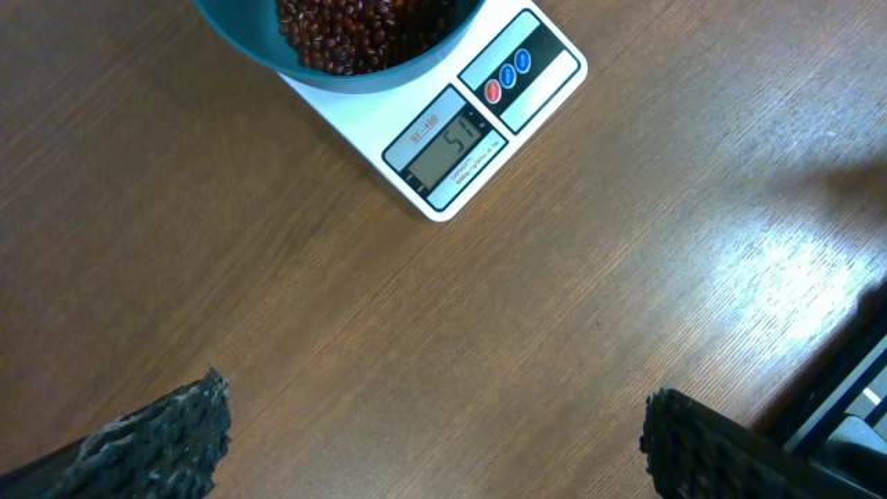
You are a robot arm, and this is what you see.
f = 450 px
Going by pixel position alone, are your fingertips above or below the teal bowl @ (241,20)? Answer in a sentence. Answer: In the image, the fingertips are below the teal bowl @ (241,20).
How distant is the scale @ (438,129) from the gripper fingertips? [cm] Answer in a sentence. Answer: The separation between the fingertips and the scale @ (438,129) measures 23.4 cm.
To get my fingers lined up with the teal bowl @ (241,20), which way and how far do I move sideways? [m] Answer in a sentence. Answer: Lining my fingers up with the teal bowl @ (241,20) takes a sideways move of 0.114 m left.
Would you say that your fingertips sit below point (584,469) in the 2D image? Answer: No.
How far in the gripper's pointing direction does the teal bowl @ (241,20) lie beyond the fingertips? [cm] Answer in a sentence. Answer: Counting only the direction the gripper points, the teal bowl @ (241,20) is ahead of the jaw tips by 21.2 cm.
